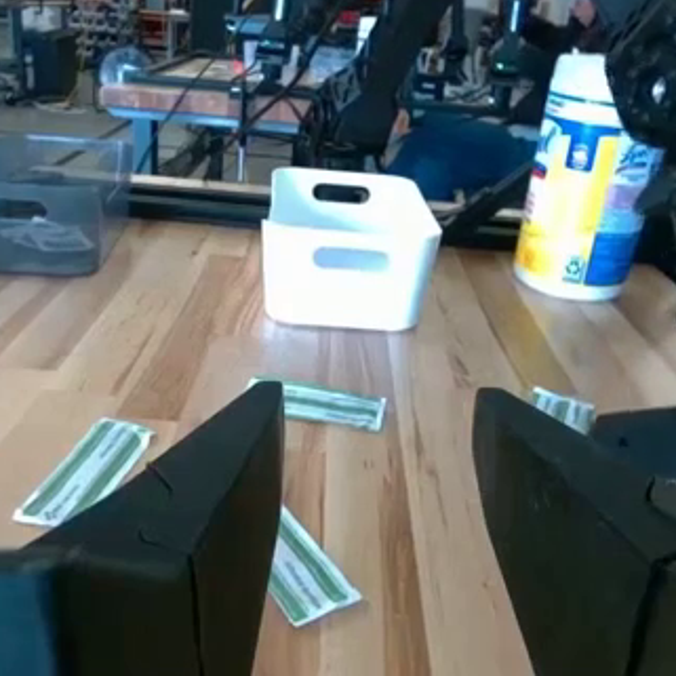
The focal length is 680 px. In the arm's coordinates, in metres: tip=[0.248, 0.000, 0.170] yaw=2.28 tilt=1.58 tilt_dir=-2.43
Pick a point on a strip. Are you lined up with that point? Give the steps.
Strip: at (104, 455)
Where the gripper would land if it went straight down: below the image
Error right in the image: about -0.122 m
Error up in the image: about 0.228 m
Image right, in the arm's axes = (cos(yaw), sin(yaw)) = (cos(2.28), sin(2.28)) = (-0.651, 0.759)
Image up, in the arm's axes = (-sin(yaw), cos(yaw)) = (-0.759, -0.651)
Move = error right * image right + error up * image up = -0.122 * (-0.651, 0.759) + 0.228 * (-0.759, -0.651) = (-0.094, -0.241) m
Target = tip + move = (0.248, 0.000) + (-0.094, -0.241) = (0.154, -0.241) m
Length of the move = sqrt((-0.094)^2 + (-0.241)^2) = 0.259 m
Lined up (within 0.02 m)? 0.259 >= 0.02, so no
